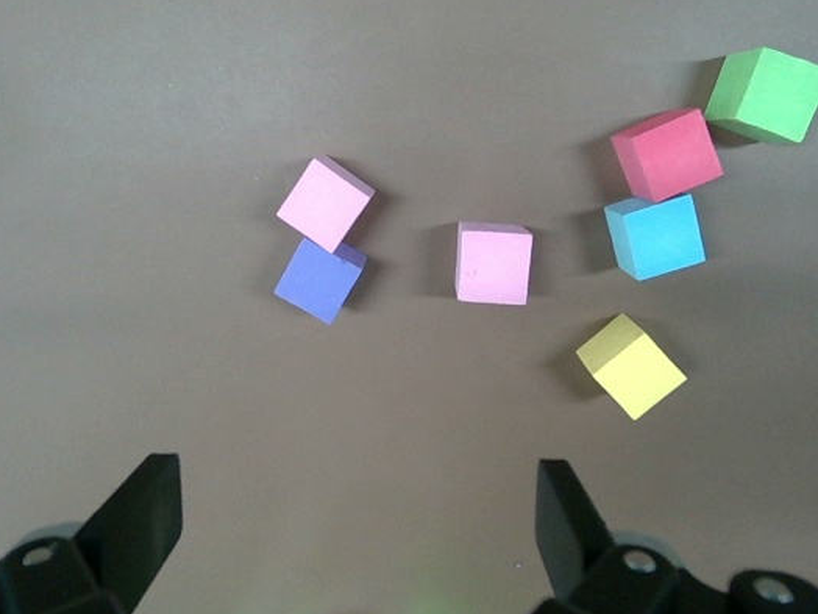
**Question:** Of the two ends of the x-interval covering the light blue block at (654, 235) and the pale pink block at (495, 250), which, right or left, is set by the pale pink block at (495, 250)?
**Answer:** Left.

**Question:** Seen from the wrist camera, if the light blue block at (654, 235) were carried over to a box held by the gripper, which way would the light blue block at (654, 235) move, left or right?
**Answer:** Left.

